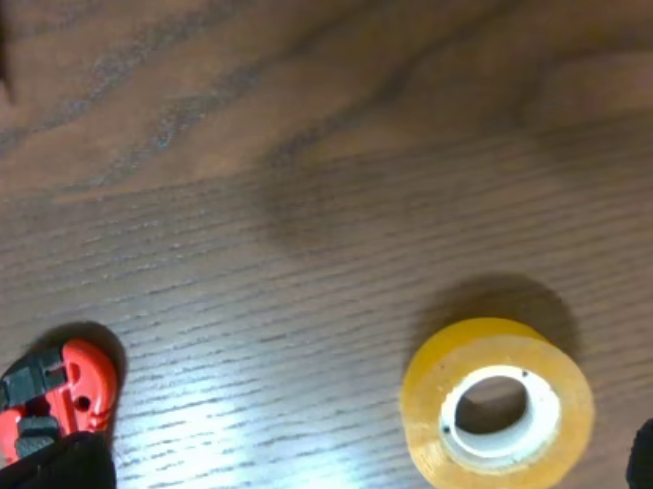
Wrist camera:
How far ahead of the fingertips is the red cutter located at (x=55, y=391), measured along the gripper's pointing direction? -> 5.6 centimeters
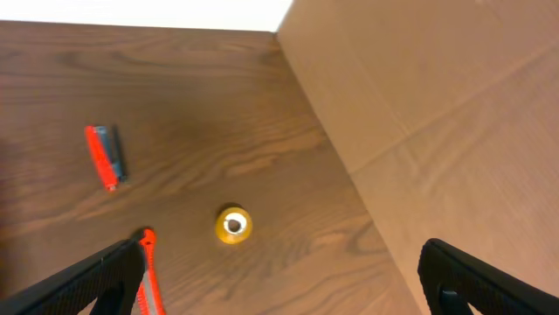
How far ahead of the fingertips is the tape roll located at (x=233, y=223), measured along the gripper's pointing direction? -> 30.5 centimeters
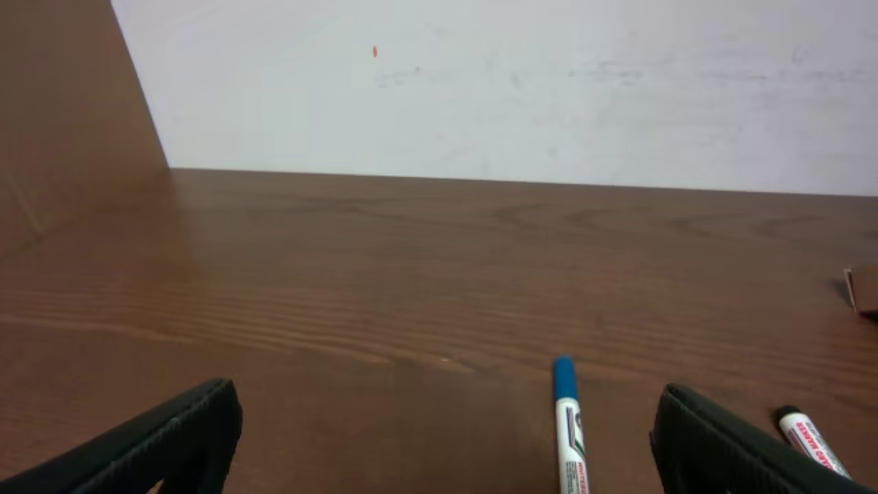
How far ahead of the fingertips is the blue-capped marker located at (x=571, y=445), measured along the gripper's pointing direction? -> 10.5 centimeters
